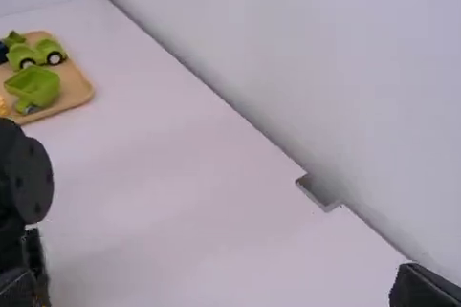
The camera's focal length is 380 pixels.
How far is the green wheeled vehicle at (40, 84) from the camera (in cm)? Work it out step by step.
Real size ~ 6.9 cm
Opposite edges: (17, 96), (59, 76)
Apparent size = sqrt((59 - 17)**2 + (96 - 76)**2) = 47 px
Distance = focal length * real size / apparent size = 380 * 6.9 / 47 = 55.8 cm
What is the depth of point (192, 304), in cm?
40.4
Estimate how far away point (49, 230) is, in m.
0.458
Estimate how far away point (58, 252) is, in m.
0.438
